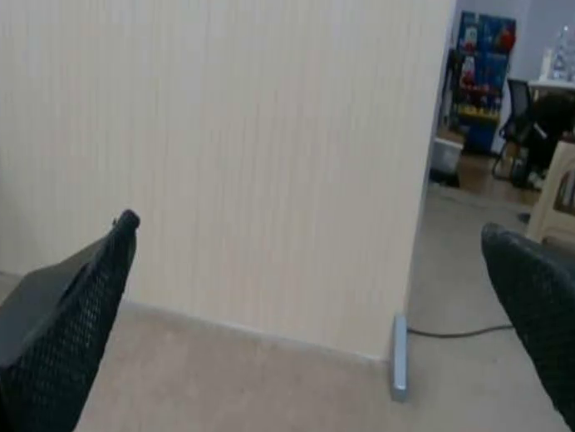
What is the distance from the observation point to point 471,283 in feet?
5.43

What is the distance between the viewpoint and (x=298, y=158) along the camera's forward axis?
1002 millimetres

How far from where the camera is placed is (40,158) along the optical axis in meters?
1.08

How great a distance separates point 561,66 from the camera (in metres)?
2.69

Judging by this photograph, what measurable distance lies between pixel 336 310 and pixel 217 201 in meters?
0.37

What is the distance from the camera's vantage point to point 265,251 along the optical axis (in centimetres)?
104.8

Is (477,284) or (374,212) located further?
(477,284)

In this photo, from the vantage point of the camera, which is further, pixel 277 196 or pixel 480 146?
pixel 480 146

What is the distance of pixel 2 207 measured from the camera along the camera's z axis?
1117mm

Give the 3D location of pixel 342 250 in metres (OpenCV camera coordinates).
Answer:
(0.139, 0.065, 1.024)

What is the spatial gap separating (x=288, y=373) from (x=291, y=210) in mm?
299

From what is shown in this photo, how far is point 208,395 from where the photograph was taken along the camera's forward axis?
846 millimetres

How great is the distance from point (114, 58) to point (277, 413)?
74.9cm

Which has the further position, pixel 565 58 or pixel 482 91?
pixel 482 91

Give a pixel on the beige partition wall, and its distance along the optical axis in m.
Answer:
(213, 110), 1.007 m

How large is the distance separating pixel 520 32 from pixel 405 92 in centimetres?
651.8

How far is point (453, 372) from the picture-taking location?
1067 mm

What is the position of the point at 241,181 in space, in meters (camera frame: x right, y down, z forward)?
(-0.116, -0.063, 1.027)
